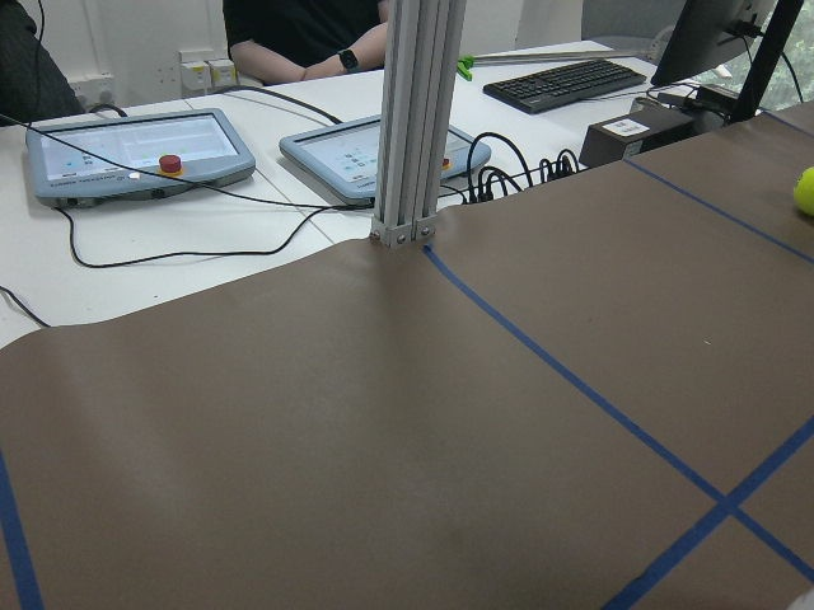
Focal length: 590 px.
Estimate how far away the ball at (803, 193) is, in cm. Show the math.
Actual size: about 5.4 cm
Edge pixels: (803, 170), (803, 212)
Size in pixels = 212 - 170 = 42 px
Distance = focal length * actual size / size in pixels = 590 * 5.4 / 42 = 75.9 cm
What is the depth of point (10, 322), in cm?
63.3
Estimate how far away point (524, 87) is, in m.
1.291
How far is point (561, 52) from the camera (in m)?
1.558
